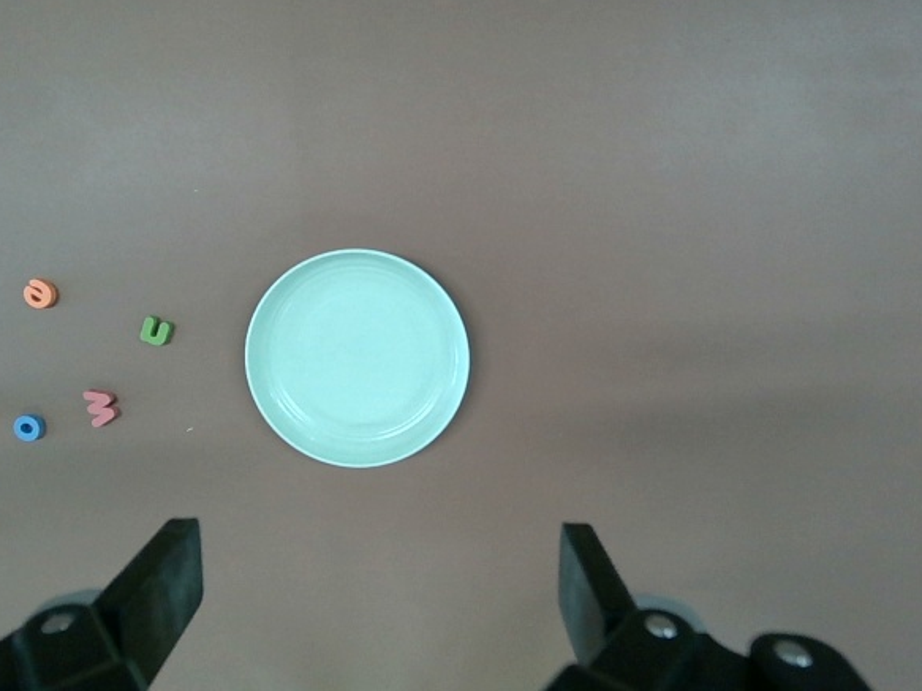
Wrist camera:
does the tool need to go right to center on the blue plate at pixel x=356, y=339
no
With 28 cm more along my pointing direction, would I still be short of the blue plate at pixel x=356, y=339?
yes
